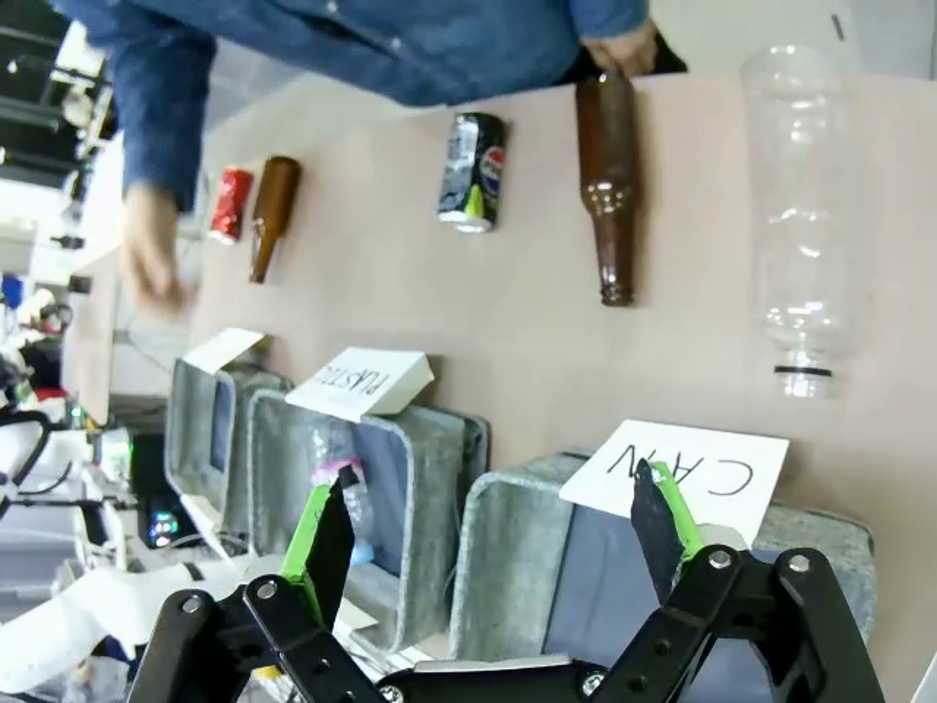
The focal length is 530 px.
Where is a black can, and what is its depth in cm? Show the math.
Position in the image: (472, 172)
Edge pixels: (445, 168), (502, 176)
Size in the image = √((502 − 445)² + (176 − 168)²) = 58 px
Physical size ≈ 5.5 cm
Depth = focal length × physical size / size in the image = 530 × 5.5 / 58 = 50.3 cm
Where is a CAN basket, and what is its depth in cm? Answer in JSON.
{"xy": [505, 549], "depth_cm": 39.3}
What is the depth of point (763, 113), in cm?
32.9
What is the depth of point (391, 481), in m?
0.536
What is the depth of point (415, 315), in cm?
56.5
